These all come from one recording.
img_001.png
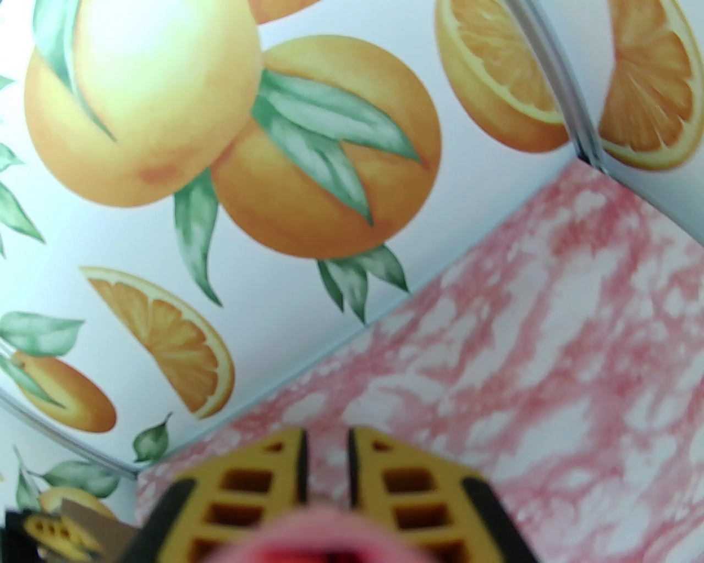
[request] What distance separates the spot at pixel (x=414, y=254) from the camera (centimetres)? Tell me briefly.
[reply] Maybe 48.6 cm.
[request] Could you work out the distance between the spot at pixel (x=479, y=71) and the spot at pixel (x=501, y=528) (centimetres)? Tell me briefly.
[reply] Approximately 44.1 cm.
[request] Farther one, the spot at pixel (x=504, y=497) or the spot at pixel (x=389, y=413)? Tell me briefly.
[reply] Farther: the spot at pixel (x=389, y=413)
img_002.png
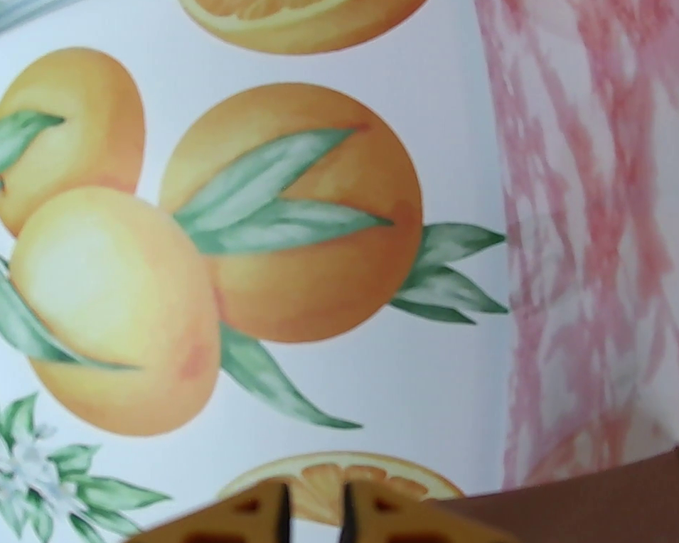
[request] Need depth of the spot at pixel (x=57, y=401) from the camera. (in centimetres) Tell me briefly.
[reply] The spot at pixel (x=57, y=401) sits about 52.9 cm away.
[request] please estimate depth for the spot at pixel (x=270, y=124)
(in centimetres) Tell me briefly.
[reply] The depth is 45.5 cm.
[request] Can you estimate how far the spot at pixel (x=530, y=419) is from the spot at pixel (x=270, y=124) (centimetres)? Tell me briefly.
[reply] That's roughly 38.3 cm.
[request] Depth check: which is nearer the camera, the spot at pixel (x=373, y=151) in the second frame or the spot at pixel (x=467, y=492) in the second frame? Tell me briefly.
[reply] The spot at pixel (x=373, y=151) in the second frame is closer to the camera.
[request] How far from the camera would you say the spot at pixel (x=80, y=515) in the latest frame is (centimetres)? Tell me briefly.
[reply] I'd estimate 57.2 cm.
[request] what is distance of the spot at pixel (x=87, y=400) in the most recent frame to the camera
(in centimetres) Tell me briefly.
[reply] Around 52.6 cm.
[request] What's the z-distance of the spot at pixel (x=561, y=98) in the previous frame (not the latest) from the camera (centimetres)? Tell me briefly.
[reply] Depth: 37.3 cm.
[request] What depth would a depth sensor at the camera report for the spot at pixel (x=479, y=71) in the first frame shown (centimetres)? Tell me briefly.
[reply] 35.8 cm or so.
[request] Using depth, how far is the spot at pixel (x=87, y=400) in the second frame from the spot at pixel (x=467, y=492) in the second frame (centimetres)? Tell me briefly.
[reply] Around 49.9 cm.
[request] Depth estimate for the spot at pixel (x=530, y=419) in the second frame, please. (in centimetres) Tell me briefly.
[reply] It's roughly 40.2 cm from the lens.
